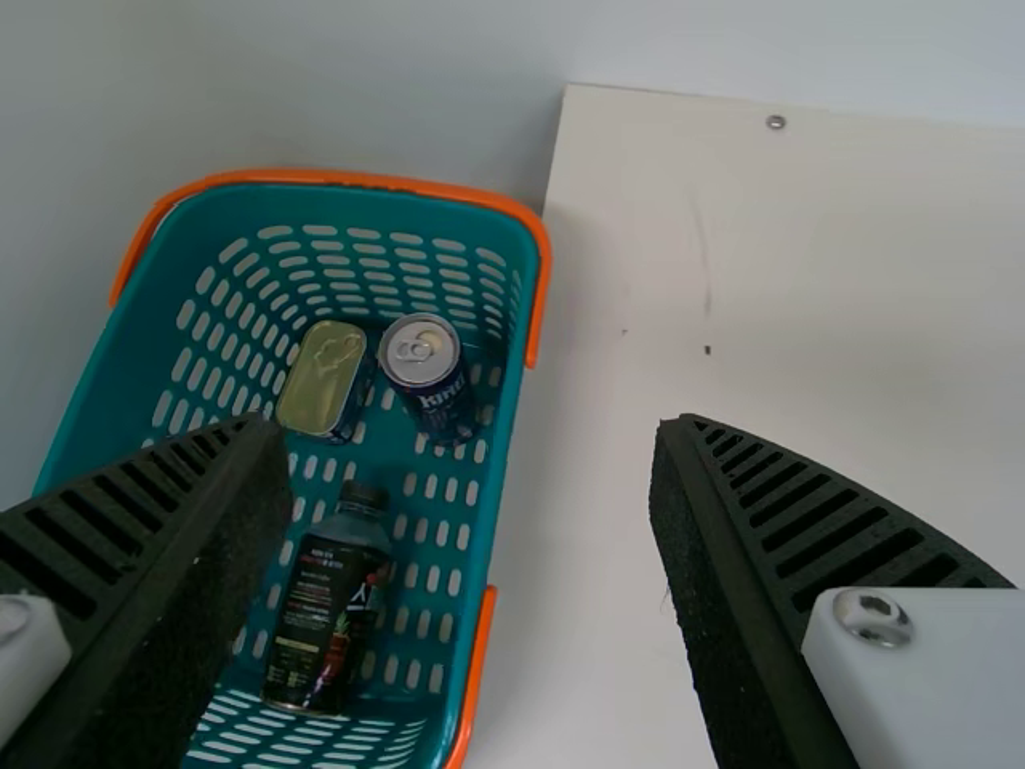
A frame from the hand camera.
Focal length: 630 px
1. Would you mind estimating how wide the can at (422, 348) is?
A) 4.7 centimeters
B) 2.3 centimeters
A)
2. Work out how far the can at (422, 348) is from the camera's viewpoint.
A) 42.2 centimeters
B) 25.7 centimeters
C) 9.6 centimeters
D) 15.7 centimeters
A)
